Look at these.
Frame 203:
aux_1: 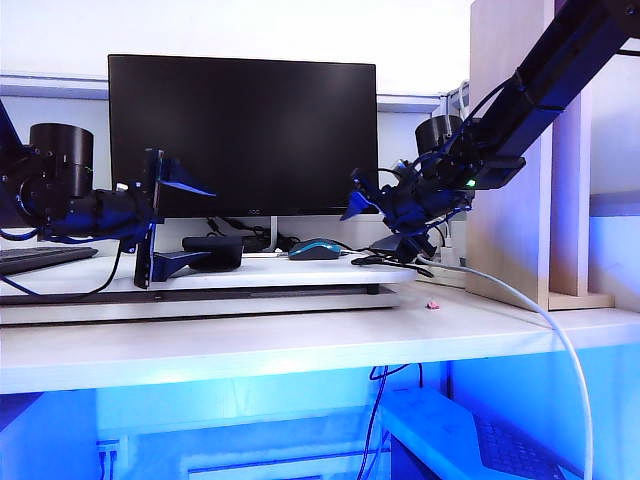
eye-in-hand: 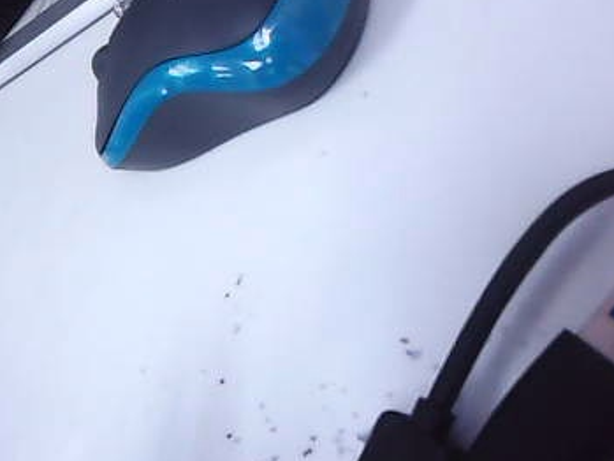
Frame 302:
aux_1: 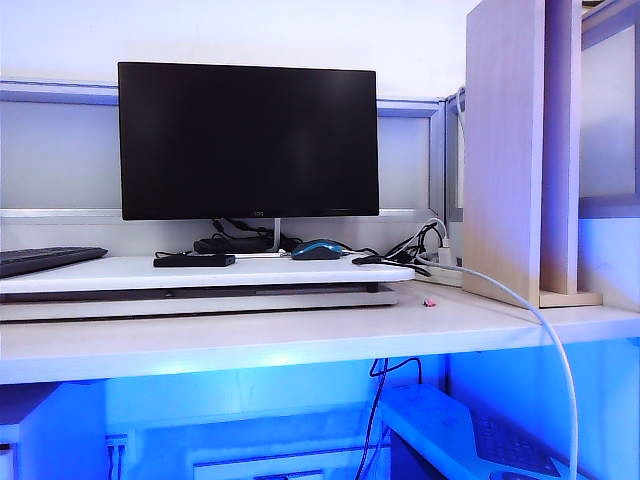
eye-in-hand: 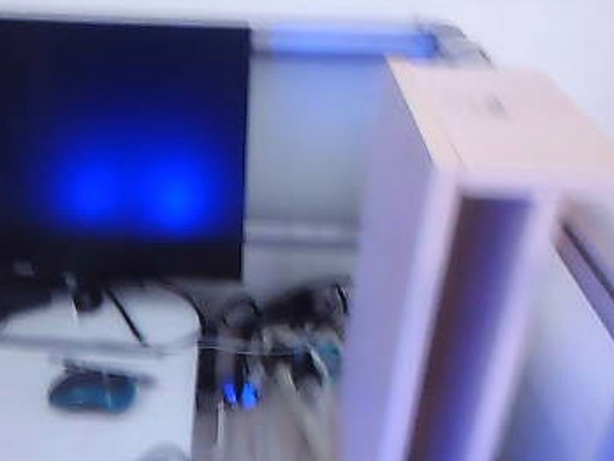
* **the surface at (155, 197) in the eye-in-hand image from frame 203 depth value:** 23.3 centimetres
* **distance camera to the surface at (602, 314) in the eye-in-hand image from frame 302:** 50.8 centimetres
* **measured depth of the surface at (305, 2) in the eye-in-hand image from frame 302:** 96.9 centimetres
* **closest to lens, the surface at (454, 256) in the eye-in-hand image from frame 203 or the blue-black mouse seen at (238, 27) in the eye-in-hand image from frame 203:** The surface at (454, 256) in the eye-in-hand image from frame 203
